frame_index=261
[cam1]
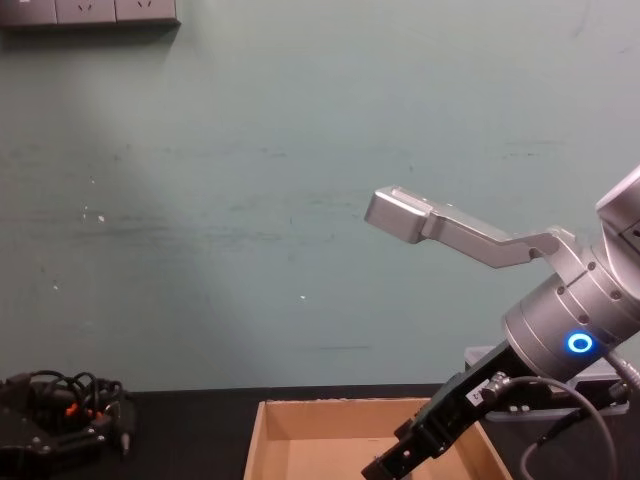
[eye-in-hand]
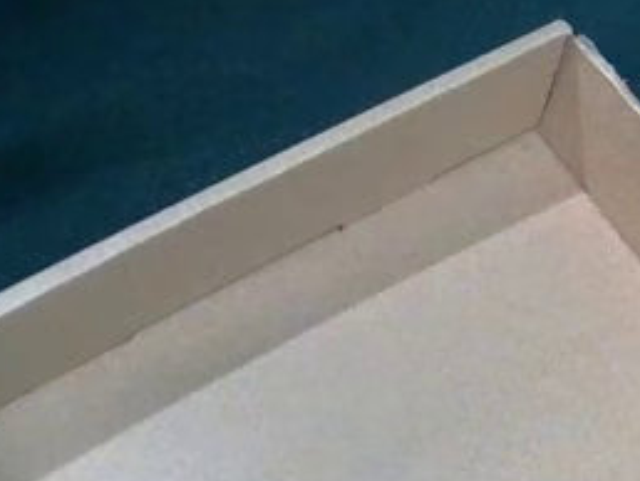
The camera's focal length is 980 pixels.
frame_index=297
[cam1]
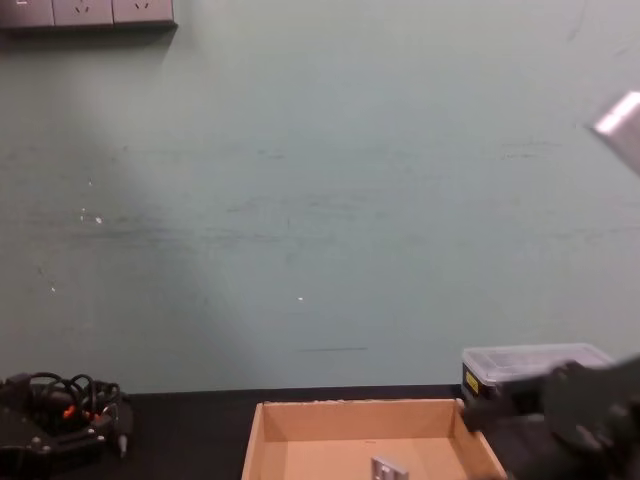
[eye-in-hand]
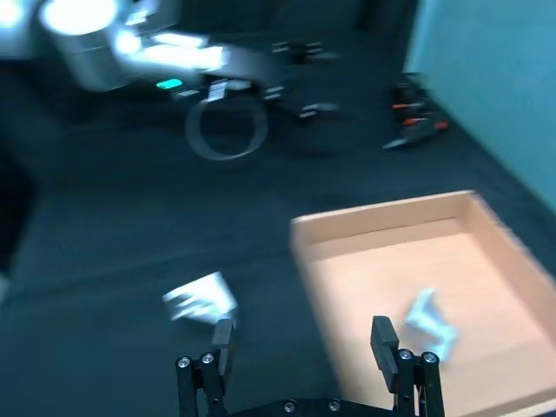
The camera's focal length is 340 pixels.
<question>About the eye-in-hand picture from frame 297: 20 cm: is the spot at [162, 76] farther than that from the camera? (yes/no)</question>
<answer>yes</answer>
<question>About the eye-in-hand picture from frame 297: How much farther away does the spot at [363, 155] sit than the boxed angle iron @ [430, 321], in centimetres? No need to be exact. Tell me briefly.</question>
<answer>Looks like 16 cm.</answer>
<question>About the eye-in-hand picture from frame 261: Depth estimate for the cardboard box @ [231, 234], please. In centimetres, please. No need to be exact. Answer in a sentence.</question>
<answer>The depth is 24 cm.</answer>
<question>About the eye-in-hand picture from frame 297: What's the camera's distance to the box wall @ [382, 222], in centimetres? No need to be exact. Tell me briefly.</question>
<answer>36 cm.</answer>
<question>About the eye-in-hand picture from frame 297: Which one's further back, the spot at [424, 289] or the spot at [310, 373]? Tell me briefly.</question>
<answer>Farther: the spot at [424, 289]</answer>
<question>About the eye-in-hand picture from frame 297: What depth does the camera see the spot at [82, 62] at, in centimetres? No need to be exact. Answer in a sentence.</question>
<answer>It's roughly 34 cm from the lens.</answer>
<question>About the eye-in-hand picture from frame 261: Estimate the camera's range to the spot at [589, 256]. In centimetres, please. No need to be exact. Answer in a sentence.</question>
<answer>It's roughly 27 cm from the lens.</answer>
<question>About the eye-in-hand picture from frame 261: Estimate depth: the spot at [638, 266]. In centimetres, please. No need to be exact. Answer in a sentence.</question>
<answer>Its depth is about 26 cm.</answer>
